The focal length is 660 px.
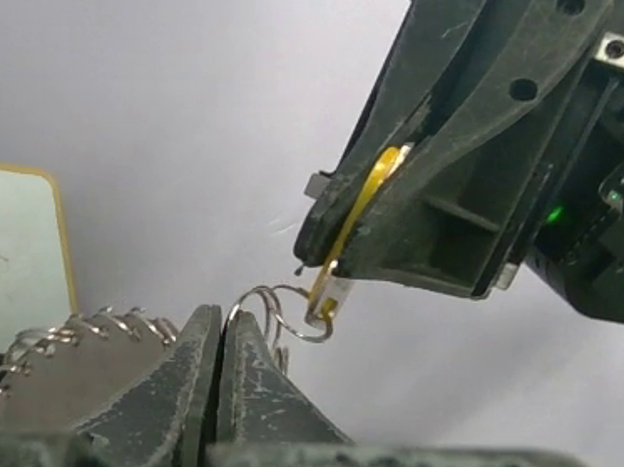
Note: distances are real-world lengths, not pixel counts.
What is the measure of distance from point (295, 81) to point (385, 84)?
516 millimetres

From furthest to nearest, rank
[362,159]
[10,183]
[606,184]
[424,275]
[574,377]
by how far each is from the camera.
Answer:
[574,377] > [10,183] > [606,184] > [424,275] > [362,159]

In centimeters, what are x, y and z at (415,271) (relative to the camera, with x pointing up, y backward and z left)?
(-1.1, -19.4, -3.0)

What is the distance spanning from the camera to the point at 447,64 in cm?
19.8

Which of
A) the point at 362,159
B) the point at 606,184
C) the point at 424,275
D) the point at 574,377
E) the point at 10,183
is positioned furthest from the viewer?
the point at 574,377

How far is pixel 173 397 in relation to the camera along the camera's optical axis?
0.09 metres

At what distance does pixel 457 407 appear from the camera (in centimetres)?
78.2

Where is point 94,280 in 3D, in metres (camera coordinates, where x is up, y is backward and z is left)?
(-0.057, -0.774, 0.263)

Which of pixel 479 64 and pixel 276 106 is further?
pixel 276 106

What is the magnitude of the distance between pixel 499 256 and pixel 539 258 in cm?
11.2

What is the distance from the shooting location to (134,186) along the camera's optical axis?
2.422ft

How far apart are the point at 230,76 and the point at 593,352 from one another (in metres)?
0.50

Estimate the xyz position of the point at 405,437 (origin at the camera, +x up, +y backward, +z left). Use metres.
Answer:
(-0.247, -0.800, -0.113)

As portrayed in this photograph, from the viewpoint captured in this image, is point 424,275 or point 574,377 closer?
point 424,275

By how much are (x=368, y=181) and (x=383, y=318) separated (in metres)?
0.61

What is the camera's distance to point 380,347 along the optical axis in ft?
2.52

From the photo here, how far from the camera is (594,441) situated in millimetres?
780

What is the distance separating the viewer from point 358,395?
789mm

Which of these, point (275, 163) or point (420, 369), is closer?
point (275, 163)

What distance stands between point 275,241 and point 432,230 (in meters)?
0.55

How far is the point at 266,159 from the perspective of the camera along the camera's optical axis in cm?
71.9

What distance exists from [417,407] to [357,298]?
0.15 metres

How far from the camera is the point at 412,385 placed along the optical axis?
0.78 metres
